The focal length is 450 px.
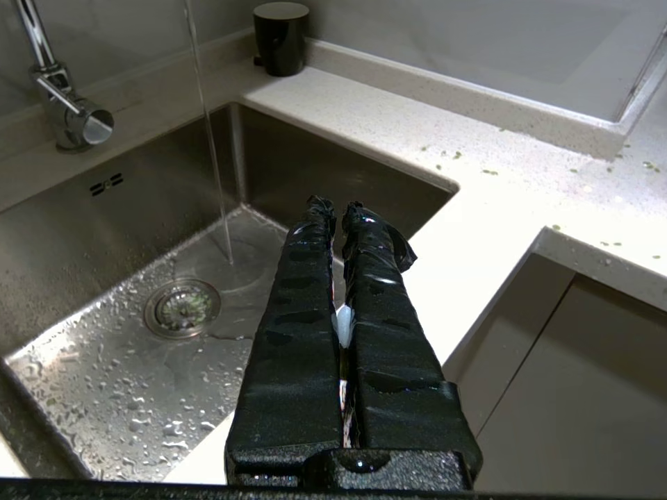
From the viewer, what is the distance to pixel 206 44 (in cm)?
76.1

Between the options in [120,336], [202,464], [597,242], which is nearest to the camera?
[202,464]

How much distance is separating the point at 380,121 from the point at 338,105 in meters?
0.078

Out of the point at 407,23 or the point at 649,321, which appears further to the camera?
the point at 407,23

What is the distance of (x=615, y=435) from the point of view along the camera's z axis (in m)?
0.634

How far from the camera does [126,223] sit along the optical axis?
25.69 inches

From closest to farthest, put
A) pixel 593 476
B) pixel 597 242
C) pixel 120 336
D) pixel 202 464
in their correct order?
pixel 202 464
pixel 597 242
pixel 120 336
pixel 593 476

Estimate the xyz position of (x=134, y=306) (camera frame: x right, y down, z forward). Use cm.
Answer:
(-30.2, 8.7, 66.1)

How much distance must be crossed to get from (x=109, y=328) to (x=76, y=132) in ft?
0.916

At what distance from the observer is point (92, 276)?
0.637 metres

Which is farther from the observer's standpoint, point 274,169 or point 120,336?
point 274,169

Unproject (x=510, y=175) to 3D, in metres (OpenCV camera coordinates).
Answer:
(0.217, -0.092, 0.582)

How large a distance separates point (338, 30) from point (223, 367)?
0.566m

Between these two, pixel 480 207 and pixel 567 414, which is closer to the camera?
pixel 480 207

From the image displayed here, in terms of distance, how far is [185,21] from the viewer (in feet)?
2.341

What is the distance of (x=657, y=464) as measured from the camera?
618mm

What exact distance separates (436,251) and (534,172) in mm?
207

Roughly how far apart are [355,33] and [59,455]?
725mm

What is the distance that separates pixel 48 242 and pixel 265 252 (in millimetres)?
332

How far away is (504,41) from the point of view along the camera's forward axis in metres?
0.618

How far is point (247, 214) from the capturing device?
83.6 centimetres

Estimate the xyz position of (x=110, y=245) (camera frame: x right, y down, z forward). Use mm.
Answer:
(-332, -6, 644)

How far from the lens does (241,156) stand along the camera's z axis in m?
0.786
